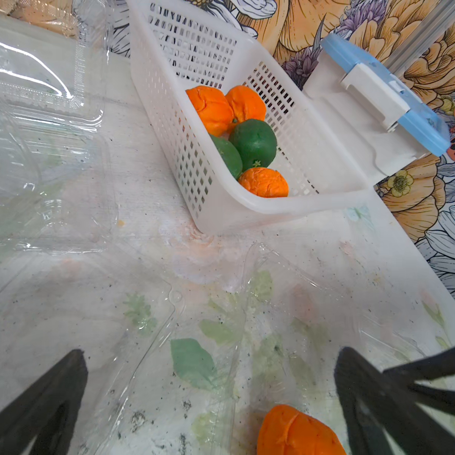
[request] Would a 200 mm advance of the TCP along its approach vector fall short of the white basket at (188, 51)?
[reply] Yep.
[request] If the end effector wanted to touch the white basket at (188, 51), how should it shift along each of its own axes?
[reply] 40 mm to the left, 128 mm up, 399 mm forward.
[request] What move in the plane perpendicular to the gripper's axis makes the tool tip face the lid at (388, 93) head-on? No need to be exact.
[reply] 244 mm to the right, 75 mm up.
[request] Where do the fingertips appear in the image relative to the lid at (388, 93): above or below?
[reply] Below.
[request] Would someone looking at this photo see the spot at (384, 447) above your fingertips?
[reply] Nope.
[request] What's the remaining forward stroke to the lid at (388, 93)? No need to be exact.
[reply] About 332 mm.
